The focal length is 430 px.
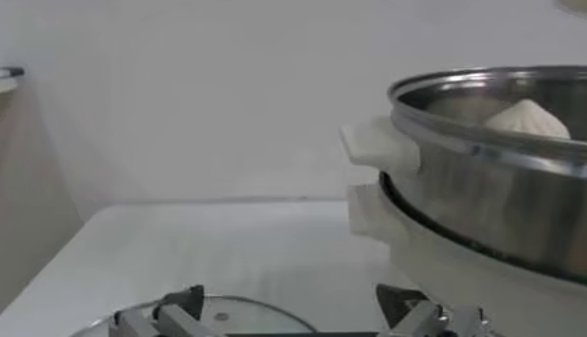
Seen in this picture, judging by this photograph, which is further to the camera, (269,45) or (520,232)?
(269,45)

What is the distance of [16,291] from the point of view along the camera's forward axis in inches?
28.94

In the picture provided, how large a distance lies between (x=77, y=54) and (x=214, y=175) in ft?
0.864

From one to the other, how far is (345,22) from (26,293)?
52.3 cm

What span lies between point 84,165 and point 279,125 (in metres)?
0.317

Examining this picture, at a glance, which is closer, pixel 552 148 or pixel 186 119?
pixel 552 148

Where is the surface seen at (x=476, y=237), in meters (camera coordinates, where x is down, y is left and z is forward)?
(0.041, -0.108, 0.259)

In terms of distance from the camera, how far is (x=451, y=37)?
23.82 inches

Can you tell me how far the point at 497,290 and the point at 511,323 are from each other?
22 mm

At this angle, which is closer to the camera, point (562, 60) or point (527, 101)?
point (527, 101)

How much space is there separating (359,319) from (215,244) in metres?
0.224

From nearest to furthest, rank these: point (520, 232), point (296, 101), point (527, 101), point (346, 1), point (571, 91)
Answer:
1. point (520, 232)
2. point (527, 101)
3. point (571, 91)
4. point (346, 1)
5. point (296, 101)

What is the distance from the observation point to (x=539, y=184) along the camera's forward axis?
224mm

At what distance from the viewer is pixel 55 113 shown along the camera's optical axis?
0.638 meters

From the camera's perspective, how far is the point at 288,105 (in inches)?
25.16

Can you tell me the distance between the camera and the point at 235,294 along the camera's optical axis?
0.459 meters

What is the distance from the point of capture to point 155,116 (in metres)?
0.642

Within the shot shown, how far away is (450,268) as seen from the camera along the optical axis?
11.10 inches

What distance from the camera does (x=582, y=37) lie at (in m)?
0.601

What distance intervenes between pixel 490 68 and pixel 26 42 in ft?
1.991

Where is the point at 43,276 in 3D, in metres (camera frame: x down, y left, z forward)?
(0.130, 0.304, 0.498)

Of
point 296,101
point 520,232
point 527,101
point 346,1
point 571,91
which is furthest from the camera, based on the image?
point 296,101

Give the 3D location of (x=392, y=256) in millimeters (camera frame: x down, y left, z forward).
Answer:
(71, -79, 348)
